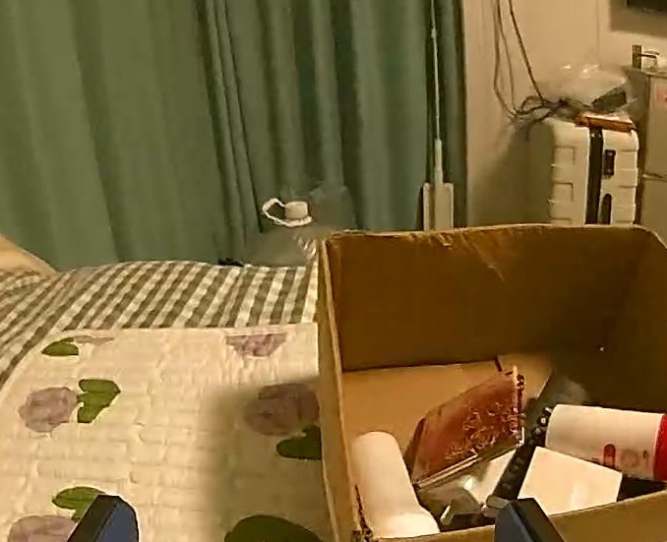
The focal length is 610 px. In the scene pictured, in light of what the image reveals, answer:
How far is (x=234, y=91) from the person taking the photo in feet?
7.05

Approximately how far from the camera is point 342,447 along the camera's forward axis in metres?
0.23

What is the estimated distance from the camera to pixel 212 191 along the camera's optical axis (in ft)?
7.20

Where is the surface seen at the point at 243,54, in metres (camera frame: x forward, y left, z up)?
(2.110, 0.321, 0.800)

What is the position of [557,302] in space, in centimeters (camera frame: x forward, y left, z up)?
(38.6, -14.9, -1.8)

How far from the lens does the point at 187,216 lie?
2.00m

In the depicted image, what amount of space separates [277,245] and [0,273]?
40.06 inches

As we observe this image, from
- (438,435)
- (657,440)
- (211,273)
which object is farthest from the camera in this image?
(211,273)

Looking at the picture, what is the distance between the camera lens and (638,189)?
5.248 feet

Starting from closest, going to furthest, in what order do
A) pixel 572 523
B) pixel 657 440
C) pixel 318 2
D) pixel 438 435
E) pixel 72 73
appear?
pixel 572 523
pixel 657 440
pixel 438 435
pixel 72 73
pixel 318 2

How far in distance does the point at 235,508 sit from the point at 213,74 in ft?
6.64

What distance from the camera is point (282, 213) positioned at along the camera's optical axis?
1636 mm

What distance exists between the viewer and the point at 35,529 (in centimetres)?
28.9

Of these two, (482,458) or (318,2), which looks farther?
(318,2)

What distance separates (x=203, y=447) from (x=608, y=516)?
0.24m

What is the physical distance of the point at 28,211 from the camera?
1.24 metres

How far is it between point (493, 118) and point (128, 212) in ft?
4.05

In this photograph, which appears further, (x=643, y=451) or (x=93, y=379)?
(x=93, y=379)

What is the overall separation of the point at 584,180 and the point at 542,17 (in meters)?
0.65

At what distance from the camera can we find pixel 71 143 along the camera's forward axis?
1356 mm

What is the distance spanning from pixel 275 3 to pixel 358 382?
6.420ft

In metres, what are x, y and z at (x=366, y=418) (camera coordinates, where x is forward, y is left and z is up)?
(0.366, -0.021, -0.091)

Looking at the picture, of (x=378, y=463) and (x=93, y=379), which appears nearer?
(x=378, y=463)
